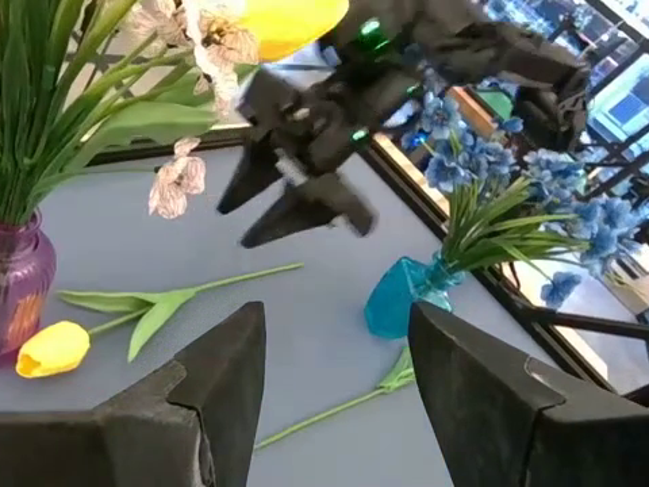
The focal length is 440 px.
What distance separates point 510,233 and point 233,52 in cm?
37.0

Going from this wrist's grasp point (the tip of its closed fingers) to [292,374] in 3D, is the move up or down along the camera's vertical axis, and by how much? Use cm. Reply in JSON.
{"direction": "down", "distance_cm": 11.2}

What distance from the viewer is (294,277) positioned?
53.4 centimetres

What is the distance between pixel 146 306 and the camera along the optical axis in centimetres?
37.7

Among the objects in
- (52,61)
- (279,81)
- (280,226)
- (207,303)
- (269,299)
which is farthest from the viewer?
(269,299)

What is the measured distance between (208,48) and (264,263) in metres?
0.39

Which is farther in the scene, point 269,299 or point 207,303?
point 269,299

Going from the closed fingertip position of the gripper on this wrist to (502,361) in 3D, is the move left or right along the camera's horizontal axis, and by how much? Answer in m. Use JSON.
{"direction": "right", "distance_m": 0.026}

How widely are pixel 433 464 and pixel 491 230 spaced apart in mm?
259

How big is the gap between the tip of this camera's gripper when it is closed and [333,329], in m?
0.42

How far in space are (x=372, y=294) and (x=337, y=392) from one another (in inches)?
5.76

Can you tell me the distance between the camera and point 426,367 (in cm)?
9.5

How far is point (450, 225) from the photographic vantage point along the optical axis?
49.0 cm

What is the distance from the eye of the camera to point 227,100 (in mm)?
155

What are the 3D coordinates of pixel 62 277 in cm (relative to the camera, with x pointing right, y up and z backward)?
(-22.2, -2.9, -35.6)

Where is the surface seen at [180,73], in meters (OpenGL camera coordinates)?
(-0.053, 0.063, -0.159)

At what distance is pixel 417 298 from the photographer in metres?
0.51

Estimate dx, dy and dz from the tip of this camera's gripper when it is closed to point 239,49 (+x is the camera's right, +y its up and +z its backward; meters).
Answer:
(-0.031, 0.084, -0.034)

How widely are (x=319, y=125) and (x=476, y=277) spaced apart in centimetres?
59.5

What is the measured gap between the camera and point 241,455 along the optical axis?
0.08 m

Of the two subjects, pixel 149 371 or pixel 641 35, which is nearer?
pixel 149 371

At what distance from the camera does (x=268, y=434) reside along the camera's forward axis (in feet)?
1.25

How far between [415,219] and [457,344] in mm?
787

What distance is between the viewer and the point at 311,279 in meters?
0.55

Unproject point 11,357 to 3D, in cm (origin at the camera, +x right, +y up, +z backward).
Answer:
(-21.3, -7.8, -28.2)

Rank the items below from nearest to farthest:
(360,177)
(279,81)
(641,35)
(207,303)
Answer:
(279,81) → (207,303) → (360,177) → (641,35)
